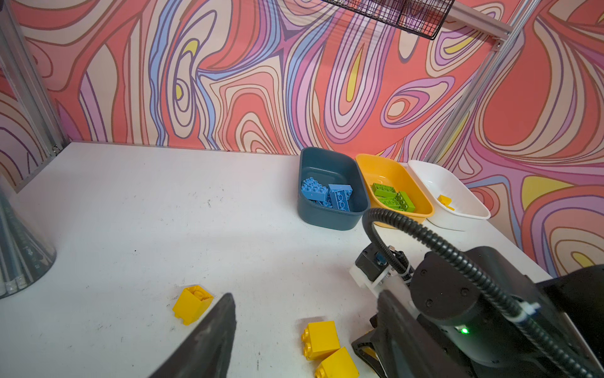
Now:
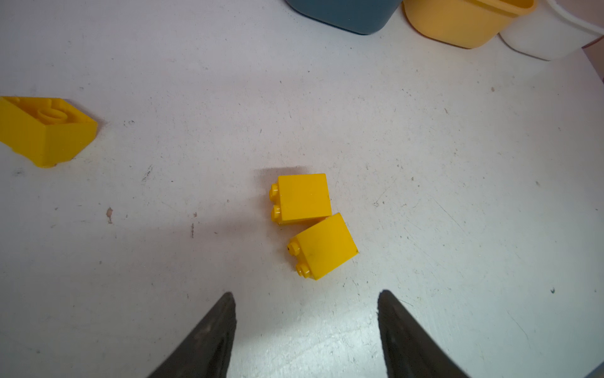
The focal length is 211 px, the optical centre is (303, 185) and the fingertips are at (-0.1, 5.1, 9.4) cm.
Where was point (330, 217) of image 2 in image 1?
[340, 349]
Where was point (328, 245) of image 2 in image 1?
[340, 369]
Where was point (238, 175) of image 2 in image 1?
[282, 325]
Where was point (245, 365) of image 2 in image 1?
out of view
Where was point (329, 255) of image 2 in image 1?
[342, 377]
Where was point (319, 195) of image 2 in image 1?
[332, 335]
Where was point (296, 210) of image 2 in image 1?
[320, 345]
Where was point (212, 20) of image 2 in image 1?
[265, 233]
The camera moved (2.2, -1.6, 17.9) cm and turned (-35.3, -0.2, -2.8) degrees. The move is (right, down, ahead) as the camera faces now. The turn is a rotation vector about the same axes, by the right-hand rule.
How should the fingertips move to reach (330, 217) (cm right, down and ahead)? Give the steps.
Match in image 1: (340, 349)
Lens distortion: small, but non-square pixels can throw off triangulation
Depth by eye: about 16.0 cm
Right of the camera: about 2.0 cm
Down from the camera: about 2.2 cm
From the fingertips = (right, down, depth) - fingertips = (2.0, 2.2, 16.0) - (-0.1, 5.1, 9.4) = (2.1, -2.9, 6.6) cm
Between the fingers? no
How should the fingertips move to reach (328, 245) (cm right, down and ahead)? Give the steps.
Match in image 1: (340, 369)
Lens distortion: small, but non-square pixels can throw off triangulation
Depth by eye: about 15.4 cm
Right of the camera: about 1.8 cm
Down from the camera: about 4.1 cm
From the fingertips = (right, down, depth) - fingertips = (1.8, 4.1, 15.4) - (-0.1, 5.1, 9.4) = (1.9, -1.0, 6.0) cm
Between the fingers? no
